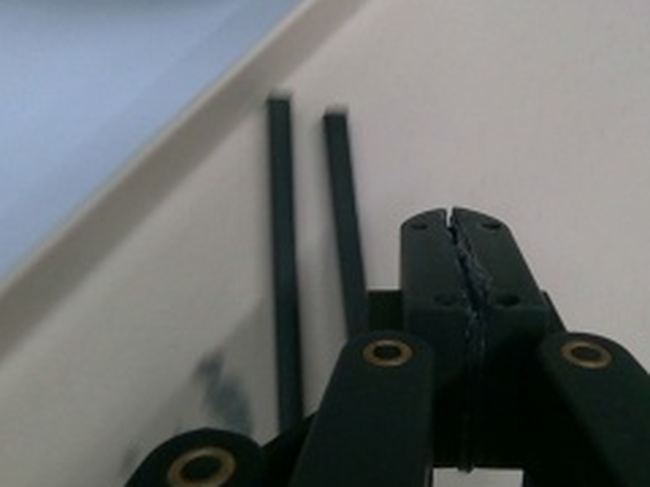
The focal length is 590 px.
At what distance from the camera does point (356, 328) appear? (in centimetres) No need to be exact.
14 cm
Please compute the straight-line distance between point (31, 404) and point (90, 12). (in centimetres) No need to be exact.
10 cm
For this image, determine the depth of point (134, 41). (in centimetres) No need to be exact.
16 cm
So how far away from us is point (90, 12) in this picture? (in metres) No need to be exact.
0.17 m
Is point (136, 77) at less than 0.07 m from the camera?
no
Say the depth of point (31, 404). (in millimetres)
131 mm
